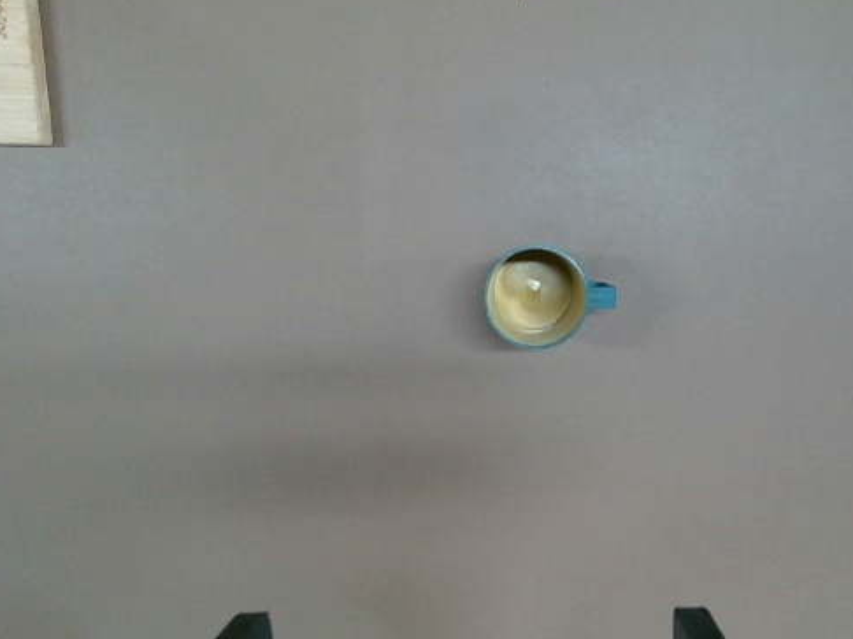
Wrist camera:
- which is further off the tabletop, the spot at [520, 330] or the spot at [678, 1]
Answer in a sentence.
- The spot at [520, 330] is higher.
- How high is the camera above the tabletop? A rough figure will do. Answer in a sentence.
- It's 630 mm up.
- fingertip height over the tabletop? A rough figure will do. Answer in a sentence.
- I'd estimate 481 mm.
